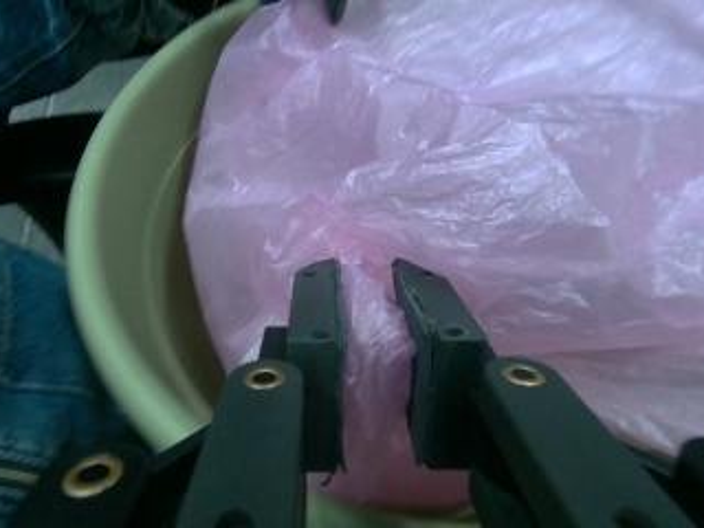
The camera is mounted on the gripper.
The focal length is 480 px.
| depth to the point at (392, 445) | 0.10 metres |
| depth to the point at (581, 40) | 0.19 metres |
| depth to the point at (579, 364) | 0.13 metres |
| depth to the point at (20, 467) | 0.21 metres |
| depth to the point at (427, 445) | 0.09 metres |
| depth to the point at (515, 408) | 0.07 metres |
